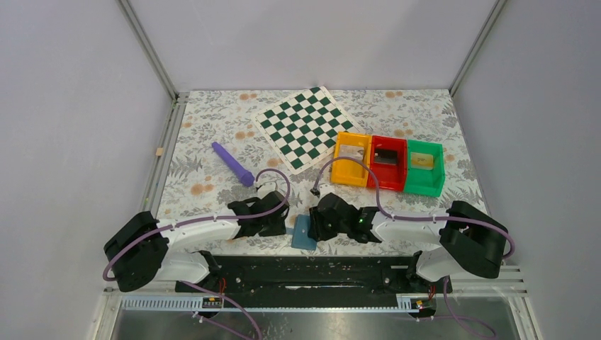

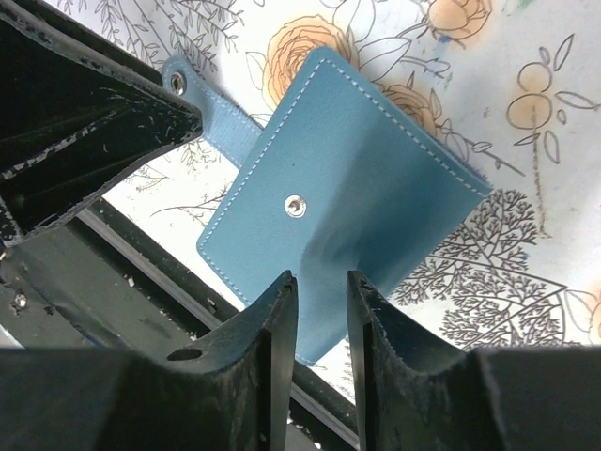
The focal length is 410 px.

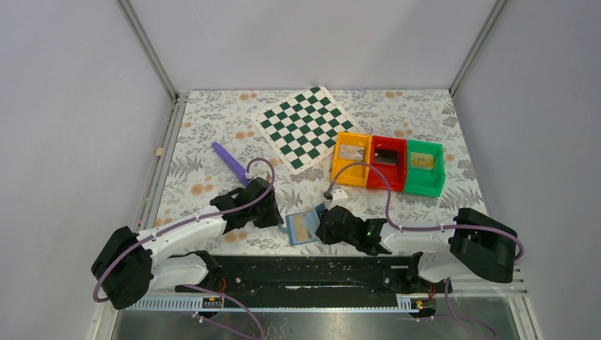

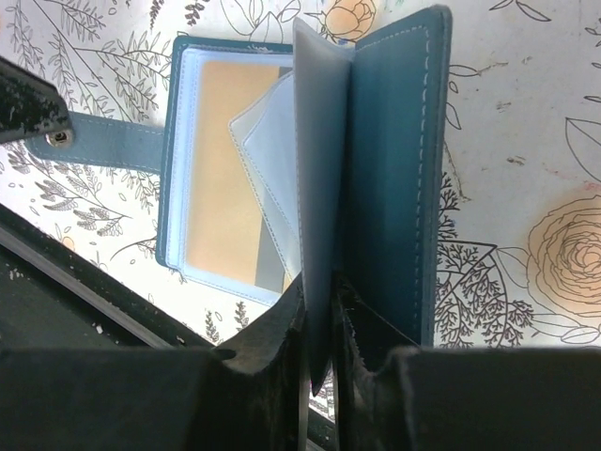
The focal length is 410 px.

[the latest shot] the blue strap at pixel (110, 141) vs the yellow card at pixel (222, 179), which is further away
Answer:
The blue strap.
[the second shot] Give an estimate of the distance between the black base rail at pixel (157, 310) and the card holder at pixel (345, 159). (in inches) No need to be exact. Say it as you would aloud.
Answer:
Six inches.
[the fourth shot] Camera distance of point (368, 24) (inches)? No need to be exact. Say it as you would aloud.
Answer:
Six inches.
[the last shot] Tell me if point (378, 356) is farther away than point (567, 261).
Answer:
No.
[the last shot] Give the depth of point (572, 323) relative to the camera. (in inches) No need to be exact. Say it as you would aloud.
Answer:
Five inches.
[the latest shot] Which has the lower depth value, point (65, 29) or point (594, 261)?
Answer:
Point (594, 261).
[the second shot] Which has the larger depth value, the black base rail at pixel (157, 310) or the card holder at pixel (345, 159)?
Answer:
The black base rail.
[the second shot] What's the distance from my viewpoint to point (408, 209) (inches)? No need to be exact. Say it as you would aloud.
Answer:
Five inches.
